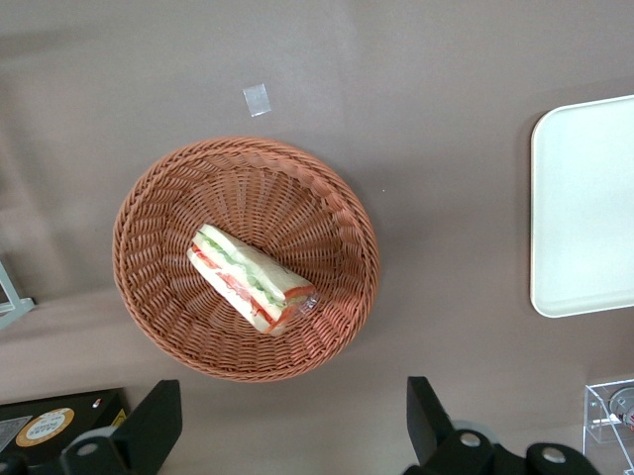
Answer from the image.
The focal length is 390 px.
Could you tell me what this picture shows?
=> A wrapped sandwich lies in a round woven basket on a grey surface, with a pale tray to the right and dark gripper fingers at the bottom.
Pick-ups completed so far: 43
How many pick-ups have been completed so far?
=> So far, 43 pick-ups have been completed.
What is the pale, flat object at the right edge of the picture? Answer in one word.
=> Tray
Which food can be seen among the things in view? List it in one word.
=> Sandwich
Is it more than 800 millimetres from the camera to the spot at <496, 218>? Answer yes or no.
=> No
Compared with the basket at pixel <158, 298>, is the sandwich at pixel <252, 279> closer to the camera? Answer yes or no.
=> Yes
